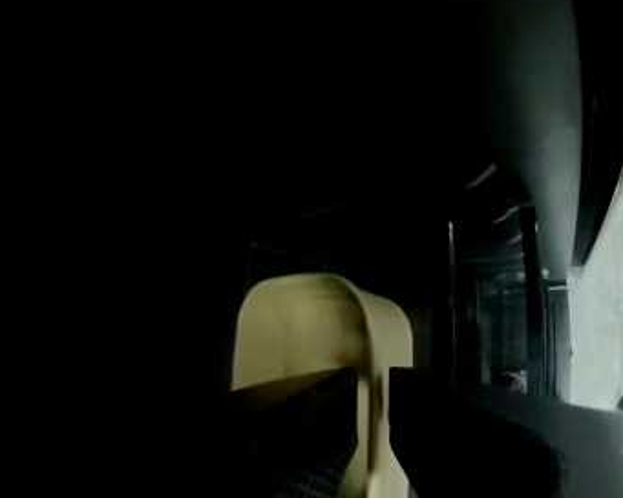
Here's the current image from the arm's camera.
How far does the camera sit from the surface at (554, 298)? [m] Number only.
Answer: 0.509
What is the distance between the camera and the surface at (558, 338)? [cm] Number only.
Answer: 47.8
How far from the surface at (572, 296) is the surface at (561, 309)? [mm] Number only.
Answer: 65
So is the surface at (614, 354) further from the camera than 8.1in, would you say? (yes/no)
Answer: yes
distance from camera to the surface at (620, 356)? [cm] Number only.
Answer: 38.9
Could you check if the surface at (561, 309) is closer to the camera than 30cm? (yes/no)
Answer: no
